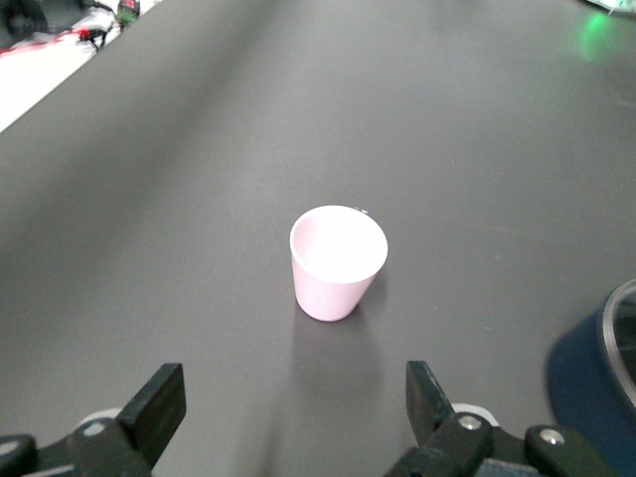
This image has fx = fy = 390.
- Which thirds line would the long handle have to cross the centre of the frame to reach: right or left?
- Left
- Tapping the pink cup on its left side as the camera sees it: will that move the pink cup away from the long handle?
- No
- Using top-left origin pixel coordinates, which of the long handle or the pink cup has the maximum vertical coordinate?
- The long handle
